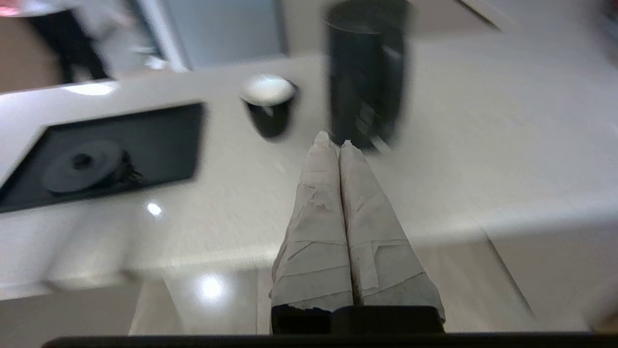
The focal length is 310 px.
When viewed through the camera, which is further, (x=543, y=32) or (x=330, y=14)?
(x=543, y=32)

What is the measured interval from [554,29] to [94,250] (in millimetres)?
1190

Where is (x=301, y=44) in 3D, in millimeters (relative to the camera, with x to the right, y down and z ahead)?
(-63, -849, 2001)

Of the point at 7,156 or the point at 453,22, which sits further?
the point at 453,22

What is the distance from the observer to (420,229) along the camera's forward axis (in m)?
0.454

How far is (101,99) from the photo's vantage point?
2.595 feet

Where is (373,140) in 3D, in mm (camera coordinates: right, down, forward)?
(109, -61, 538)

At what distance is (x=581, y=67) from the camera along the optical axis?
70.7 cm

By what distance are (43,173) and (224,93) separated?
39.8 cm

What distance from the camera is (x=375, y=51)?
42.5 cm

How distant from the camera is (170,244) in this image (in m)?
0.469

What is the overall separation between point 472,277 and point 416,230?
1009 mm

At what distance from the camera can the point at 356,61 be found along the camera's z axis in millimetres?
443

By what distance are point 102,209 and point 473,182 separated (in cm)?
62.5

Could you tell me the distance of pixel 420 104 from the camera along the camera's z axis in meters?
0.654

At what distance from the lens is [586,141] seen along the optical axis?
21.46 inches

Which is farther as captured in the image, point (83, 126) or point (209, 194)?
point (83, 126)

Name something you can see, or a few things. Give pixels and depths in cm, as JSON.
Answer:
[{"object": "kettle", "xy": [367, 72], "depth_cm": 44.8}]
